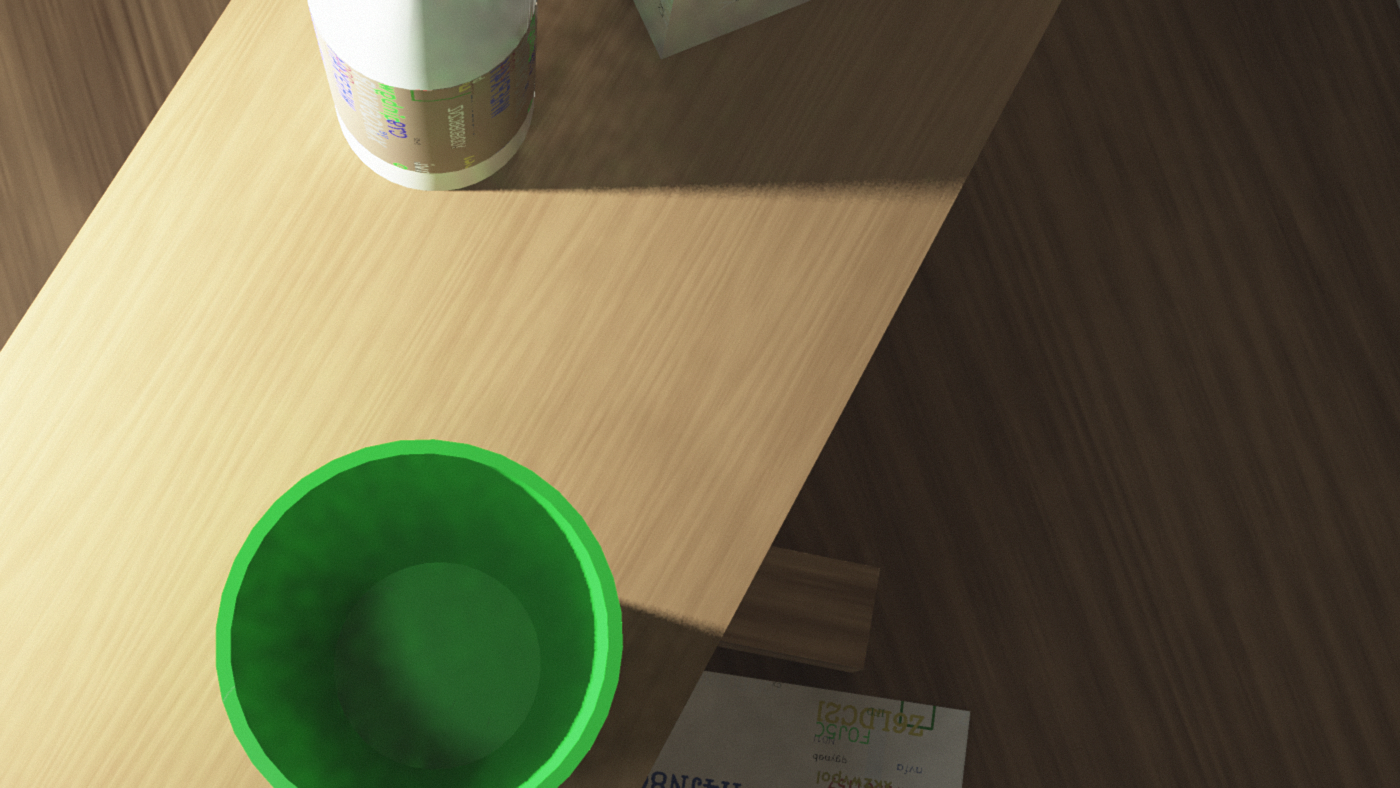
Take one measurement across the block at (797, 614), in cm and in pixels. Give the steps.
True span ≈ 5.2 cm
Edges: (789, 659), (810, 554)
Span in the image = √((810 - 789)² + (659 - 554)²) = 107 px
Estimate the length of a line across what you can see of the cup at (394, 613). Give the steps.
True span ≈ 8.0 cm
Edges: (218, 613), (620, 613)
Span in the image = 620 - 218 = 402 px
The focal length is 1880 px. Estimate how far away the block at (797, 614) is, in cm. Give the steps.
Depth = focal length · true span / span in the image = 1880 · 5.2 / 107 = 91.4 cm
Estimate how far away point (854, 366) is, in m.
0.497
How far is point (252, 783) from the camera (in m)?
0.461
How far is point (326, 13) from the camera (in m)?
0.409
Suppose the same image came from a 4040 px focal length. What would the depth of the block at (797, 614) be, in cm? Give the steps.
Depth = focal length · true span / span in the image = 4040 · 5.2 / 107 = 196.3 cm
